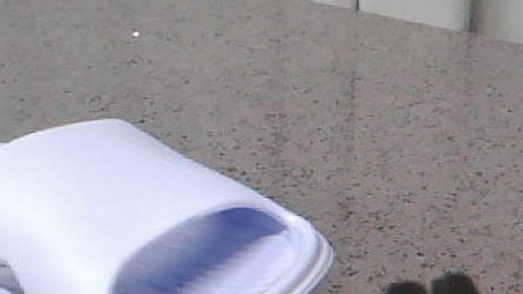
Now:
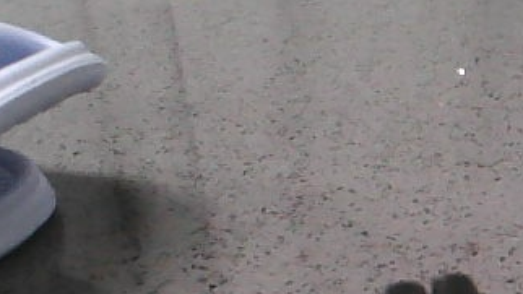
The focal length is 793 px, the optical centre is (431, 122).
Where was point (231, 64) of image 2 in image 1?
[417, 163]
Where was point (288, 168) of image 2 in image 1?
out of view
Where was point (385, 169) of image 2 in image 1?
out of view
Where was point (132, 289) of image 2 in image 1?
out of view
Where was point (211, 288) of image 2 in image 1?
out of view
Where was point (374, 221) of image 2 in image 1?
out of view
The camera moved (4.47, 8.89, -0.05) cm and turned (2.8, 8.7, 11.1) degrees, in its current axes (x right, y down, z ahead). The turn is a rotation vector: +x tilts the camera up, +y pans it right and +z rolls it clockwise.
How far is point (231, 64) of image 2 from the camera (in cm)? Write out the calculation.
Match in image 1: (417, 163)
Lens distortion: small
With the camera's turn undone = (417, 163) rotated by (-2.8, -8.7, -11.1) degrees = (308, 216)
Shift in y = 216 − 64 = 152 px
Pixels from centre = 216 − 122 = 94 px
Depth = (focal length × move down − pixels from centre × move ahead) ÷ shift = (793 × 8.89 − 94 × (-0.05)) ÷ 152 = (7049.77 − (-4.7)) ÷ 152 = 7054.47 ÷ 152 = 46.4 cm
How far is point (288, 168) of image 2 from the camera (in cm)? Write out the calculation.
Match in image 1: out of view, so can't triangulate
Estimated depth ≈ 35.3 cm
